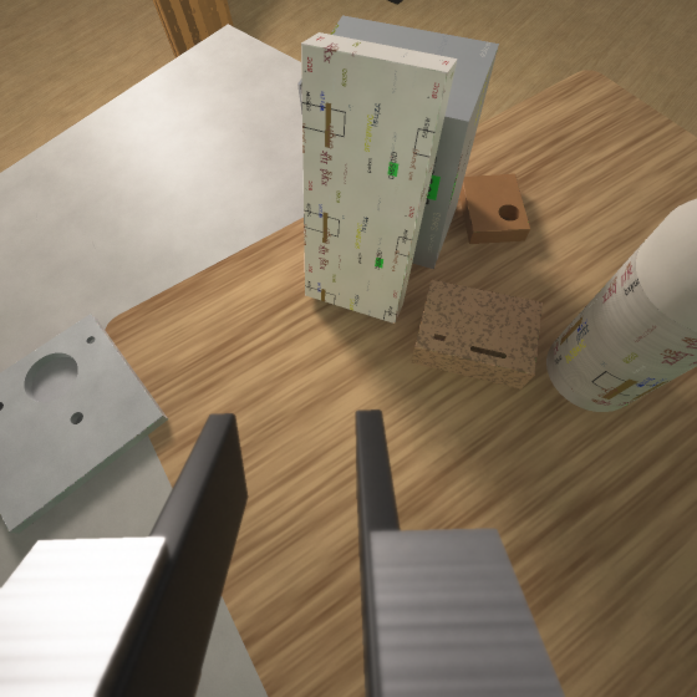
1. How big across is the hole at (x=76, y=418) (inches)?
0.4 inches.
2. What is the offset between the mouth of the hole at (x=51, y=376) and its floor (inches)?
0.3 inches.
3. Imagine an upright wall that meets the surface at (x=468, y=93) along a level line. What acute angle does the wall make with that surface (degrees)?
90 degrees.
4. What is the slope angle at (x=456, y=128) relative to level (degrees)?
90 degrees.
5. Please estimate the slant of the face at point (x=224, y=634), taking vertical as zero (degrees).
90 degrees.
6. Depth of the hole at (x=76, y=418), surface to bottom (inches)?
0.3 inches.
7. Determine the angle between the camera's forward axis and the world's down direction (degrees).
25 degrees.
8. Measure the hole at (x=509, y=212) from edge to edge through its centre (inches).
0.7 inches.
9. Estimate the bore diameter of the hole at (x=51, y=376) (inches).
1.6 inches.
